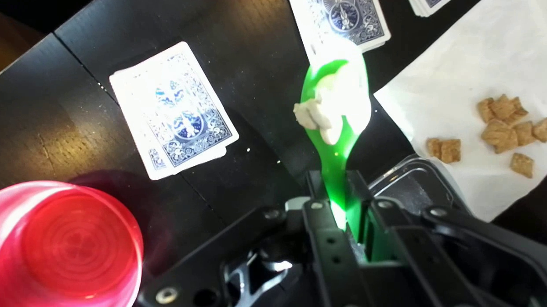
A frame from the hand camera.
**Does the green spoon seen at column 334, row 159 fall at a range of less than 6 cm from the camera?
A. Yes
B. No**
B

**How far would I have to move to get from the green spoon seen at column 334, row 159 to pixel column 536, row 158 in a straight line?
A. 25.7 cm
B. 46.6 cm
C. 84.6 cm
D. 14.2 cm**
A

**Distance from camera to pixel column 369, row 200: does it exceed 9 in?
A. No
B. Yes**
A

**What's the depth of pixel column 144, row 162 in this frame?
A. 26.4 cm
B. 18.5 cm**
A

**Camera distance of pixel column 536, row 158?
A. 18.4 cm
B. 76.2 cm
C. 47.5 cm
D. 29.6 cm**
D

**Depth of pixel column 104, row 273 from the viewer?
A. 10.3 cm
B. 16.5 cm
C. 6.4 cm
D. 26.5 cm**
D

